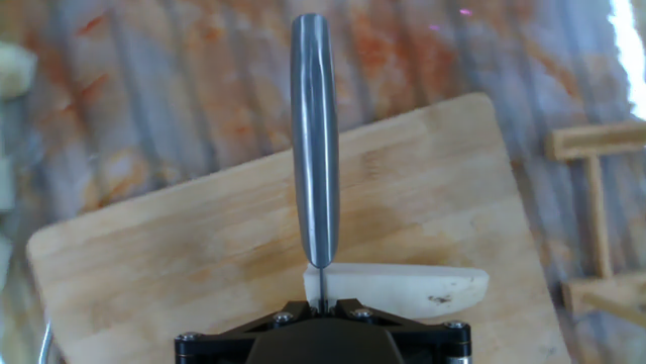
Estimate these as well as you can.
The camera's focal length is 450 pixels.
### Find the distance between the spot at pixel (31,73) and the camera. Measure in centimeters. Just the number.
33

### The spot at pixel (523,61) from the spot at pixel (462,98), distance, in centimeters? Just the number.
6

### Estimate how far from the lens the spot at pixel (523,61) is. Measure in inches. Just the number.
13

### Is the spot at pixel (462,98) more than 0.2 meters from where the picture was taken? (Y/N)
Y

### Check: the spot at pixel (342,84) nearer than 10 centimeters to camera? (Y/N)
N

